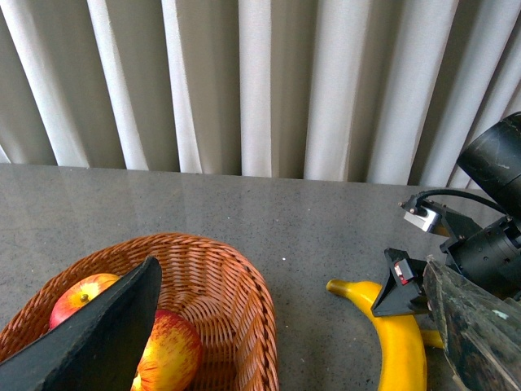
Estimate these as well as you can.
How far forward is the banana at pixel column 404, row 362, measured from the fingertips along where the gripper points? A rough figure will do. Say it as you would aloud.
one hundred six millimetres
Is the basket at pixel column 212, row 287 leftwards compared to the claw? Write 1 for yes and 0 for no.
1
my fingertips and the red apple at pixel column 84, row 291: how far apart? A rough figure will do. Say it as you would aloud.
two hundred eighty-four millimetres
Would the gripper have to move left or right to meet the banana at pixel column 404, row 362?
right
